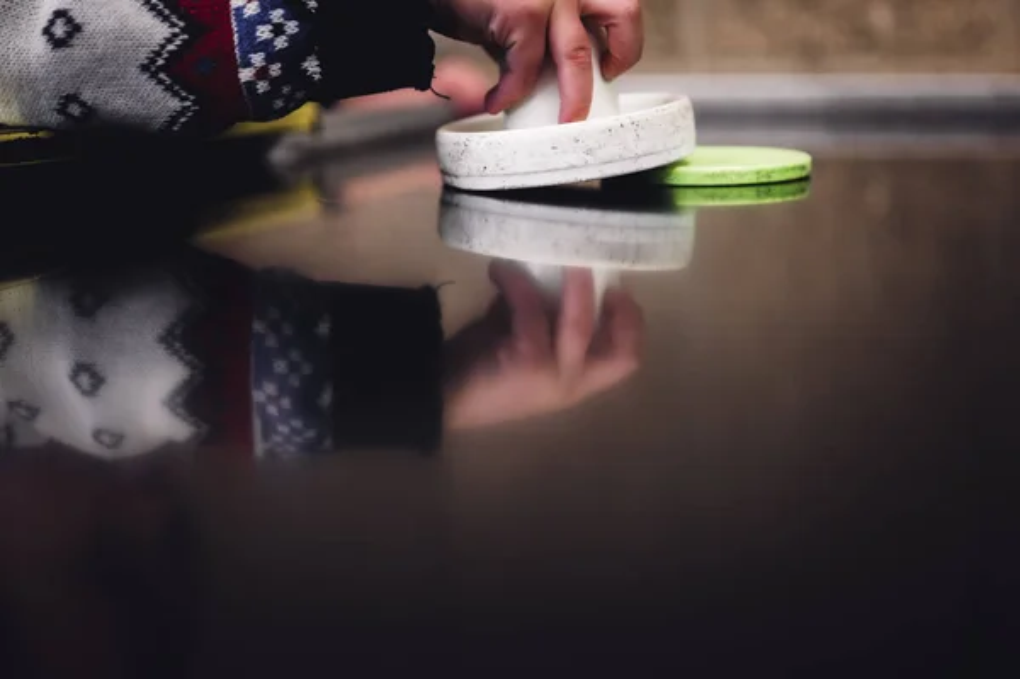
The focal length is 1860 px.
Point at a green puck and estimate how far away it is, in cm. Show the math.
Location: (735, 167)
Opposite edges: (648, 172), (810, 162)
Apparent size = √((810 - 648)² + (172 - 162)²) = 162 px
Real size ≈ 5.8 cm
Distance = focal length × real size / apparent size = 1860 × 5.8 / 162 = 66.6 cm
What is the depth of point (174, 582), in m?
0.335
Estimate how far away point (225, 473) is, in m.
0.367
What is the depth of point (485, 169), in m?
0.649
